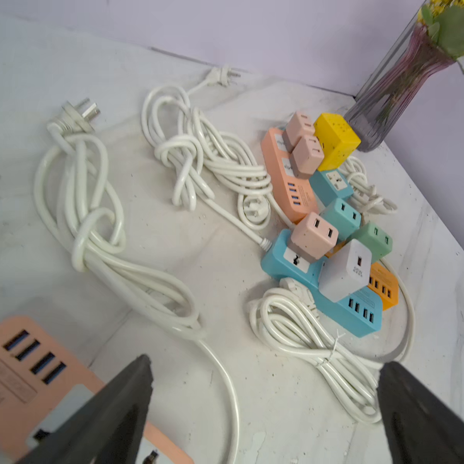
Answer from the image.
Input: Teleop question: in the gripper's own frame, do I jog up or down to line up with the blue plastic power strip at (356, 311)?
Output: Down.
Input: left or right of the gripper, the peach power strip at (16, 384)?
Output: Left.
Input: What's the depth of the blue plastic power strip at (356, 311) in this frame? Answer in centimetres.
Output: 31.0 centimetres.
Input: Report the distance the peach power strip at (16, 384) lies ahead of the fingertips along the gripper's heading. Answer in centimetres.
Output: 3.9 centimetres.
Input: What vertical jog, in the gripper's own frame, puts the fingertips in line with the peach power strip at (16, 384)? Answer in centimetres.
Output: 6.3 centimetres down.
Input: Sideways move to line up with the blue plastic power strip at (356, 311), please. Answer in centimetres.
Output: 10.3 centimetres to the right.
